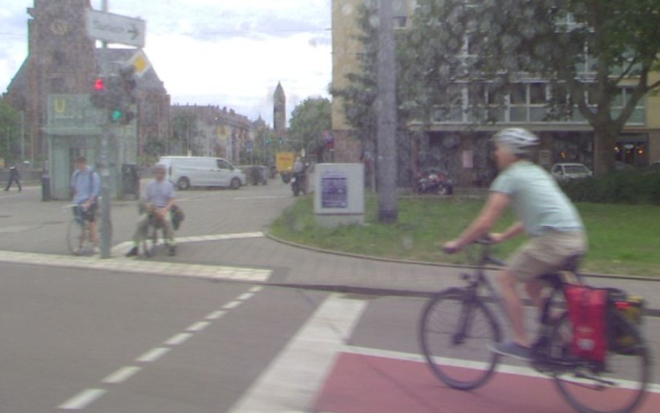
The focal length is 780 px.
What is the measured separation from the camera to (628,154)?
164 ft

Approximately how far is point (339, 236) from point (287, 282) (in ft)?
14.4

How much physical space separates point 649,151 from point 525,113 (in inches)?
315

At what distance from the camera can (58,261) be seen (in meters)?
14.3

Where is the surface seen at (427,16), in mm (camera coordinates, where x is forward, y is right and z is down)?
(37433, 4722, -8883)

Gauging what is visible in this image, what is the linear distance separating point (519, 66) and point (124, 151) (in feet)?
61.3

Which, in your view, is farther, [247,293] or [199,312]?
[247,293]

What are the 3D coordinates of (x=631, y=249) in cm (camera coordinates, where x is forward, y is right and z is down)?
(1418, 557, 77)

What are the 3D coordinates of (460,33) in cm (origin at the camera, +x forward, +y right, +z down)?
(3665, 623, -794)

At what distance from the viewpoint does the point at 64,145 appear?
33336 millimetres

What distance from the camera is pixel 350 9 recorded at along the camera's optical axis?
4523 centimetres

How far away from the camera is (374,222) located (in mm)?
19143

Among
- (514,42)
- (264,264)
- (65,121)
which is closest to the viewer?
(264,264)

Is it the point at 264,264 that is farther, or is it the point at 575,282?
the point at 264,264

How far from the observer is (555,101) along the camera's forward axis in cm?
3621

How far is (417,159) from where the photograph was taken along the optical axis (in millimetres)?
45615

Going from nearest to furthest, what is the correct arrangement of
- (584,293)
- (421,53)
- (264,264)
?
1. (584,293)
2. (264,264)
3. (421,53)

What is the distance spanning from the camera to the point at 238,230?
18.4 m

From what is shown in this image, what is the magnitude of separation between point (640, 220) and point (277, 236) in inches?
439

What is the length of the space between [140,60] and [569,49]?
914 inches

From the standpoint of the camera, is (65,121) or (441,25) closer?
(65,121)

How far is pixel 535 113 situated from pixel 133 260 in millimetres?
33840

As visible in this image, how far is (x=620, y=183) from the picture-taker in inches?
1148
